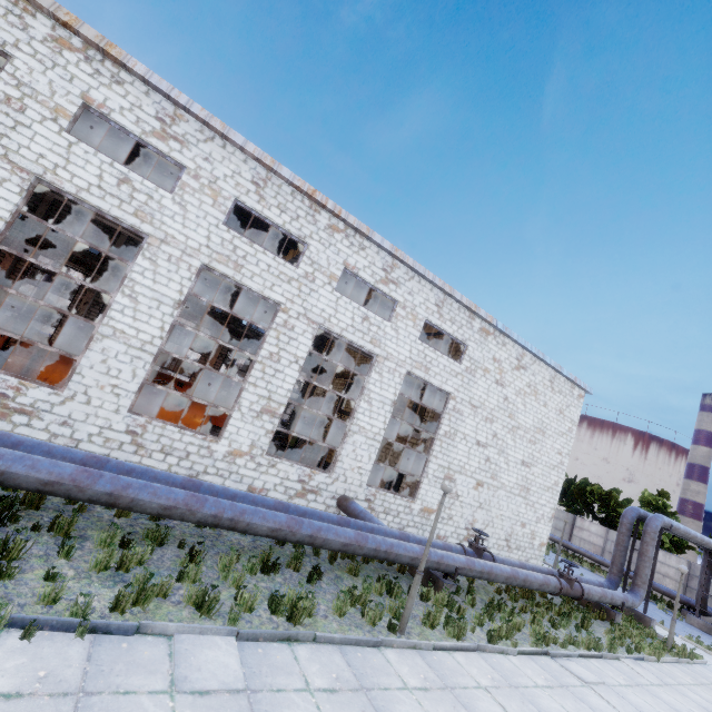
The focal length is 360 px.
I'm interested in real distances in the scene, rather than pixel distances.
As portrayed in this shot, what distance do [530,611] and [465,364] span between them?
32.2 ft

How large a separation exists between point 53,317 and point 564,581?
60.0 meters

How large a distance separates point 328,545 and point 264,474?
4497mm

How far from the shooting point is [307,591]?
8.17 meters

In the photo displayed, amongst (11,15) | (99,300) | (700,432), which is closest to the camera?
(11,15)

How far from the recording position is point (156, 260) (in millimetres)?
10898

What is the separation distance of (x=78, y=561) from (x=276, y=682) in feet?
12.9

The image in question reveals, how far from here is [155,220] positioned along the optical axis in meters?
10.9

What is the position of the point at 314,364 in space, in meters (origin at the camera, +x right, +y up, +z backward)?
(-3.75, -0.75, -32.00)

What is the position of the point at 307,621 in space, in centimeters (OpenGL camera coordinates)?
(-95, -523, -701)

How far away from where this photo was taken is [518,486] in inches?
756

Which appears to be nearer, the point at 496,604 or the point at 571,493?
the point at 496,604

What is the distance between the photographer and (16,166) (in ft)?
30.6

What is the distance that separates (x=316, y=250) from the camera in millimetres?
13422

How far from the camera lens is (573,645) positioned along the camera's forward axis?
36.8 feet

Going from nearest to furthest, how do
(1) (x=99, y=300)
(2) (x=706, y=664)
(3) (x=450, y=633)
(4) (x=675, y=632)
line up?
(3) (x=450, y=633), (2) (x=706, y=664), (4) (x=675, y=632), (1) (x=99, y=300)

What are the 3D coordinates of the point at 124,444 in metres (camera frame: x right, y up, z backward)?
(-6.87, -2.62, -10.55)

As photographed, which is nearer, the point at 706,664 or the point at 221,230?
the point at 221,230

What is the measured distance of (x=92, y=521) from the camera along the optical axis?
7.58 meters

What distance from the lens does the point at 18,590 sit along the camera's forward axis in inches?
199

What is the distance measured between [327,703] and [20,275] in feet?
97.7

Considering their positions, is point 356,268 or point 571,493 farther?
point 571,493

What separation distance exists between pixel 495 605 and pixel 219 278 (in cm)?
1431
